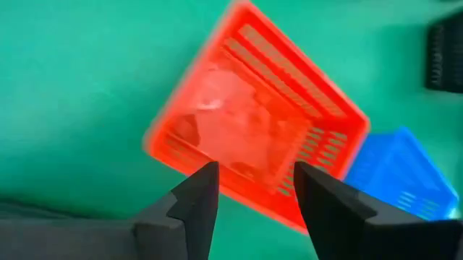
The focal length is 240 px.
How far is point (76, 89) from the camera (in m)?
0.164
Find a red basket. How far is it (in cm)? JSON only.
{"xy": [257, 115], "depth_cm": 22.1}
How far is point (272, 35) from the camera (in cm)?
15.5
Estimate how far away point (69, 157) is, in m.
0.167
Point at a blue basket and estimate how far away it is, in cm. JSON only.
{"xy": [394, 172], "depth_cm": 30.0}
